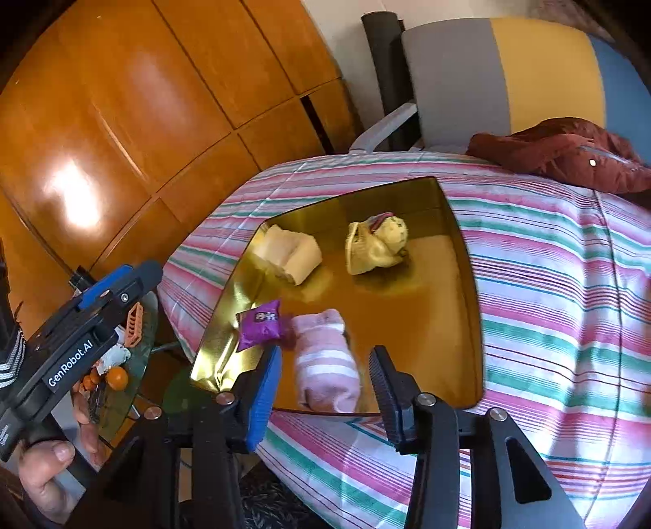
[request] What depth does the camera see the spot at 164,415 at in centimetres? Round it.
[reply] 6
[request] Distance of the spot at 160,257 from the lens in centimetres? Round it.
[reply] 72
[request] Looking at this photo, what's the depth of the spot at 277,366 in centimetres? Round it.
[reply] 11
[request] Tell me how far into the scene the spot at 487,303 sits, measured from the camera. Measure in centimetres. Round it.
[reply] 20
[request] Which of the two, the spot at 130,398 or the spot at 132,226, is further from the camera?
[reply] spot at 132,226
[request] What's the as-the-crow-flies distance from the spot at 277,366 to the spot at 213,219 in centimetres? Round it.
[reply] 67
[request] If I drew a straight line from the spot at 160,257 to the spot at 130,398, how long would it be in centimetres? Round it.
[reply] 53
